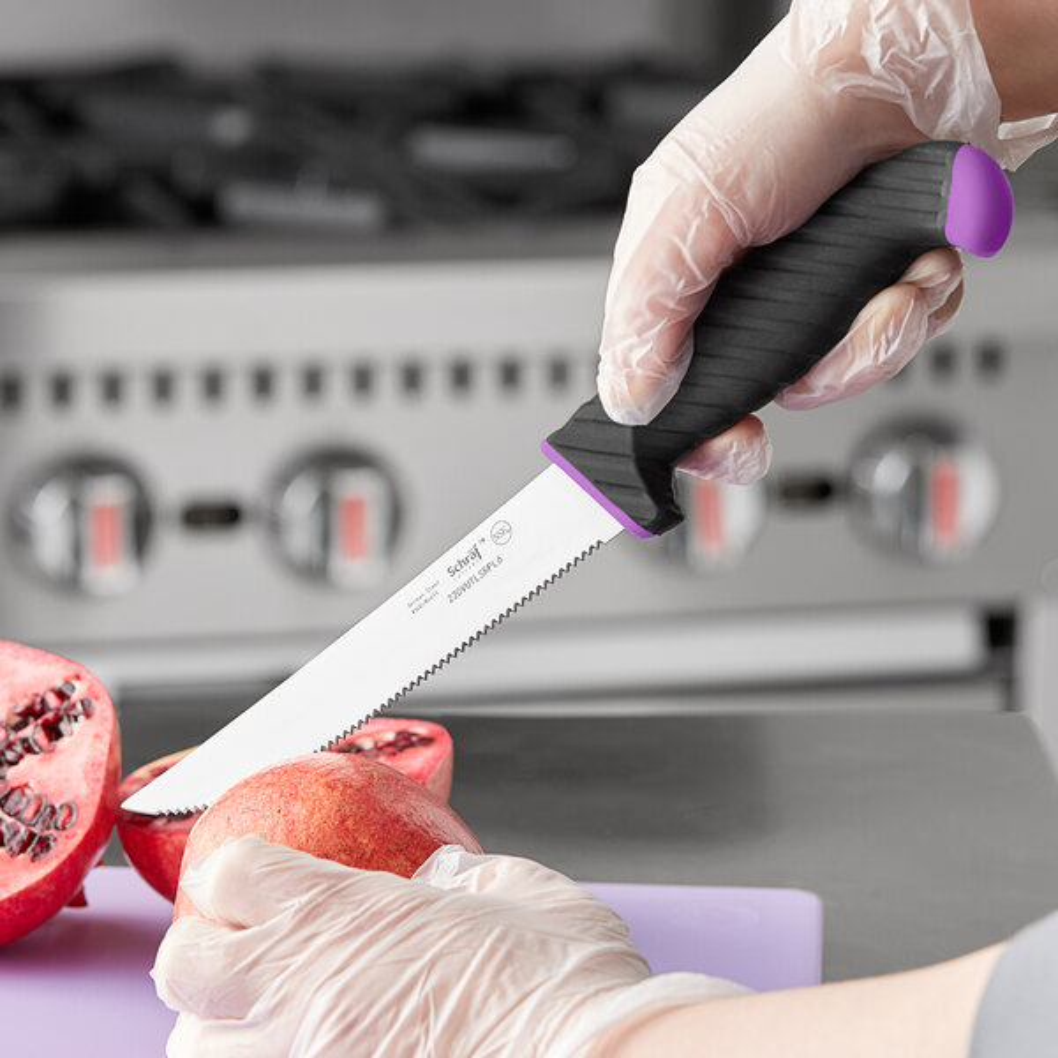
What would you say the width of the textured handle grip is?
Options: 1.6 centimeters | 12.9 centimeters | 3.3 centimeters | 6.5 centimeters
3.3 centimeters
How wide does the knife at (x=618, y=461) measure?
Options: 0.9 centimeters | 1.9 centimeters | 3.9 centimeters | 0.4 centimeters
3.9 centimeters
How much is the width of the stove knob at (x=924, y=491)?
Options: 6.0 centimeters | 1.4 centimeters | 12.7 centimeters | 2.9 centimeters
6.0 centimeters
